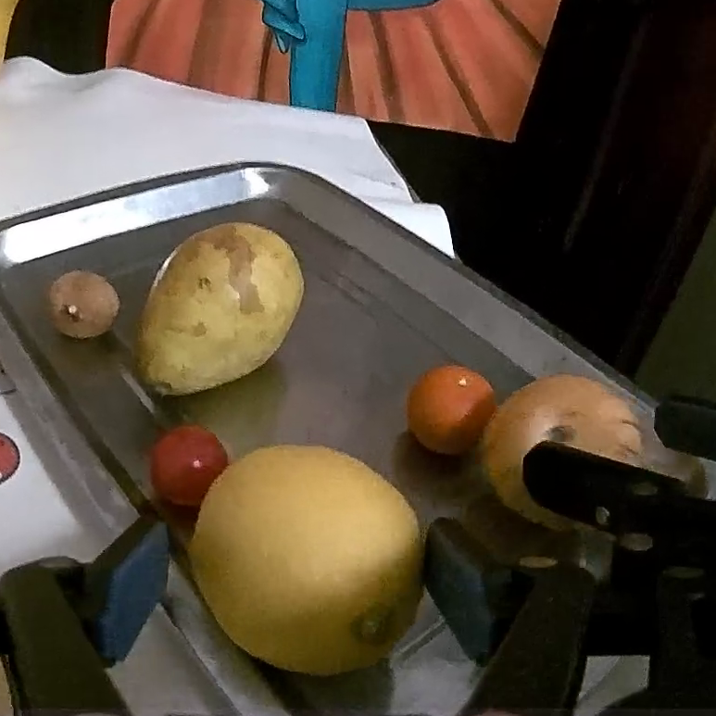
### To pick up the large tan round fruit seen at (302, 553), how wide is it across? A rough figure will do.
5cm

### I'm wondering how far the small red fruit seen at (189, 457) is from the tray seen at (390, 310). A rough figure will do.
14cm

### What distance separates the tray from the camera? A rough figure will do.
31cm

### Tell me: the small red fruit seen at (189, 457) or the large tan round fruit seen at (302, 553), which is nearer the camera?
the large tan round fruit

